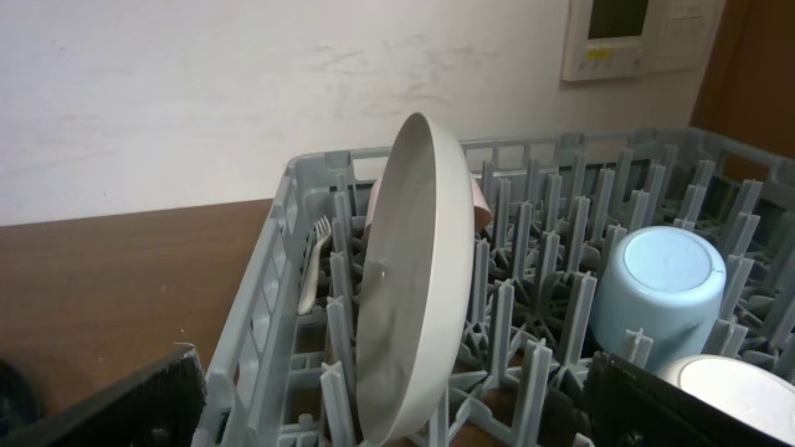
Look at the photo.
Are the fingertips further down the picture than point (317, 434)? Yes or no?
no

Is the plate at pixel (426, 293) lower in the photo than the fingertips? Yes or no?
no

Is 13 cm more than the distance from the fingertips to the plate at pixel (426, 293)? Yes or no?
yes

